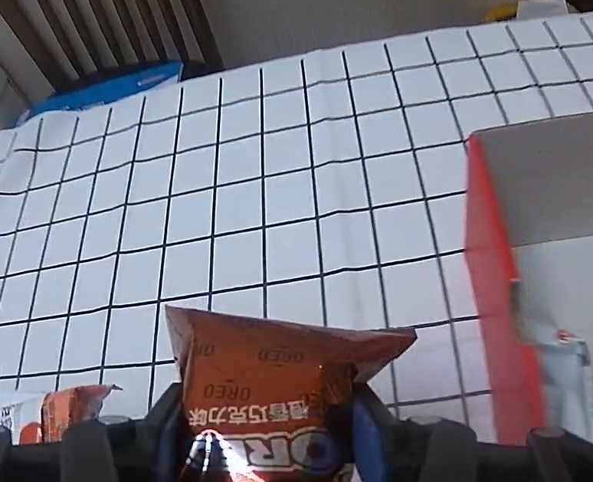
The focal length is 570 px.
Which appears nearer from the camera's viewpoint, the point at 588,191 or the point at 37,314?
the point at 588,191

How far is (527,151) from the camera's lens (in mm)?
276

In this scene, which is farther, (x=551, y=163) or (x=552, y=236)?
(x=552, y=236)

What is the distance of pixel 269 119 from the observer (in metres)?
0.46

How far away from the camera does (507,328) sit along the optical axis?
0.23 metres

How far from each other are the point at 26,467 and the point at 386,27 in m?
1.27

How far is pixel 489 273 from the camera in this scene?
0.886 feet

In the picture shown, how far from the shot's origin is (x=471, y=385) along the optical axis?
1.003 feet

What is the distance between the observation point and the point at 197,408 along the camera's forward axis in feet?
0.39

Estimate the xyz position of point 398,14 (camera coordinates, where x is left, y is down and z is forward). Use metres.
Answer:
(-0.230, -0.506, 1.193)

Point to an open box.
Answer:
(486, 239)

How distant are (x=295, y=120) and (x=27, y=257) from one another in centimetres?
25.1

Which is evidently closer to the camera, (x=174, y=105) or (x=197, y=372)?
(x=197, y=372)

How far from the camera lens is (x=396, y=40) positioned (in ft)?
1.60

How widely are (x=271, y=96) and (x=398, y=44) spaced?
123 mm

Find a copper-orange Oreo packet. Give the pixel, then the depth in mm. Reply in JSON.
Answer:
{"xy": [276, 369], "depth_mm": 126}

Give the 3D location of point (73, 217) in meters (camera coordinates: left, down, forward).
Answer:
(0.186, -0.021, 0.455)

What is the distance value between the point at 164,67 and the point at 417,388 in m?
0.94

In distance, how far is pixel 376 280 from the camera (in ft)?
1.18
